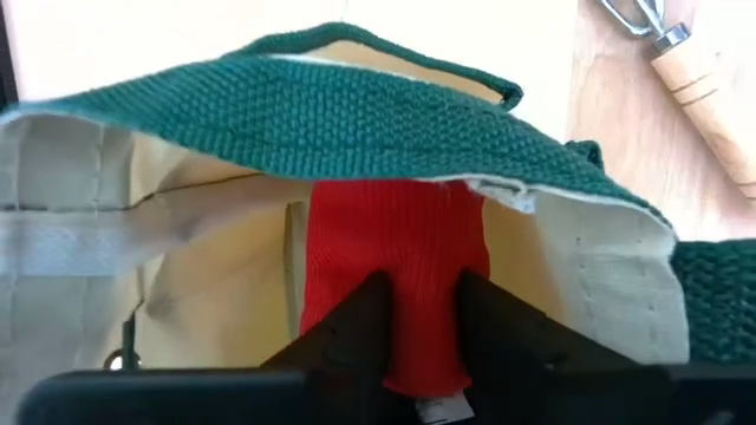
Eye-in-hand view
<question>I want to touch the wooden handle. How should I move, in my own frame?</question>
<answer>0.114 m to the right / 0.060 m up / 0.071 m forward</answer>
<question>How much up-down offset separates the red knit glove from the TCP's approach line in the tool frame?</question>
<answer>0.020 m up</answer>
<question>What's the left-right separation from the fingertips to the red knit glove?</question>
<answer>0.006 m to the left</answer>
